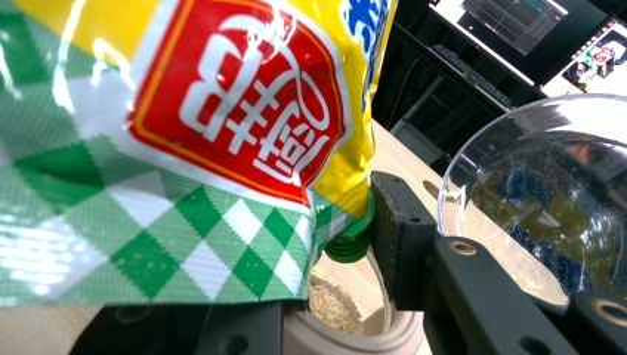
Prompt: Do you think the beige bowl seen at 400,335 or the pouch seen at 184,133 is closer to the camera?
Response: pouch

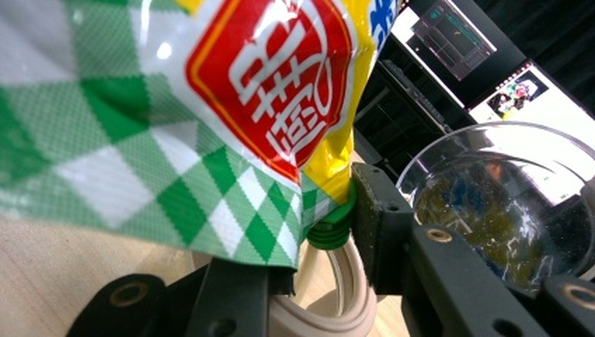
Prompt: Do you think the surface at 407,260 or the surface at 587,132 is closer to the camera?
Response: surface at 407,260

